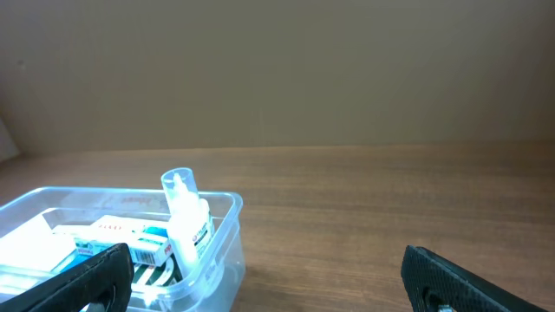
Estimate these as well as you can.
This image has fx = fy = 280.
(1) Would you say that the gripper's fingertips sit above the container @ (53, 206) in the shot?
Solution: no
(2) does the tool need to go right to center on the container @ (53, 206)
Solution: no
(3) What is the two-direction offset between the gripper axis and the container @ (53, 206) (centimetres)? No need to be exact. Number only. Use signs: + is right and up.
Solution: [-32, -16]
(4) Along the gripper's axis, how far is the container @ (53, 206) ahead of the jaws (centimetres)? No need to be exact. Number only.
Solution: 25
